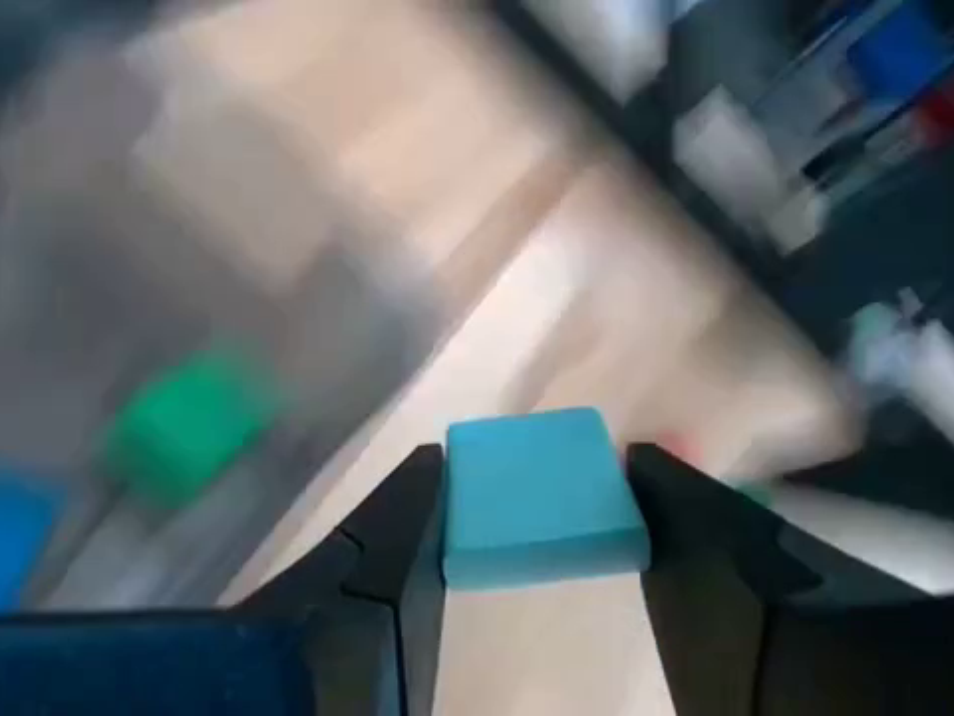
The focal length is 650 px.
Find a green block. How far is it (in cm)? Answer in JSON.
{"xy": [167, 450], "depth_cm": 18.6}
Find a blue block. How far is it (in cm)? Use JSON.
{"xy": [547, 526], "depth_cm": 8.5}
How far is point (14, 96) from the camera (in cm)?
21.2
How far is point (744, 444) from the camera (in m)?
0.360
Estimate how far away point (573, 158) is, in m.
0.388
